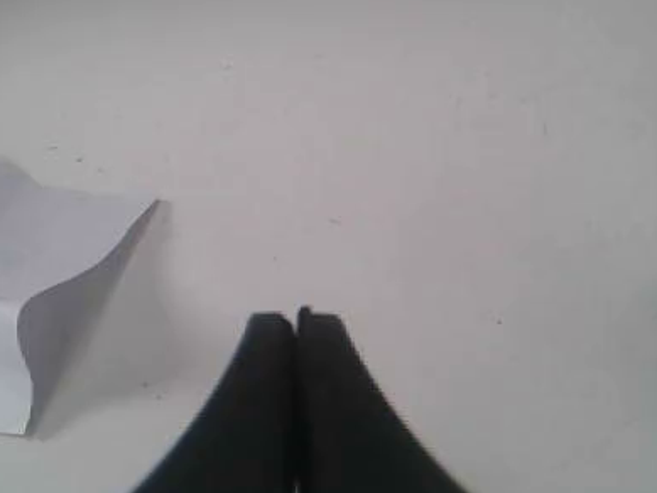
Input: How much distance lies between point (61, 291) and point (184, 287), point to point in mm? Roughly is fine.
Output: 49
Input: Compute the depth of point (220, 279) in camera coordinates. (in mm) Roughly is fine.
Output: 330
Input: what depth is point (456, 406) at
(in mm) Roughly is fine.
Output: 294
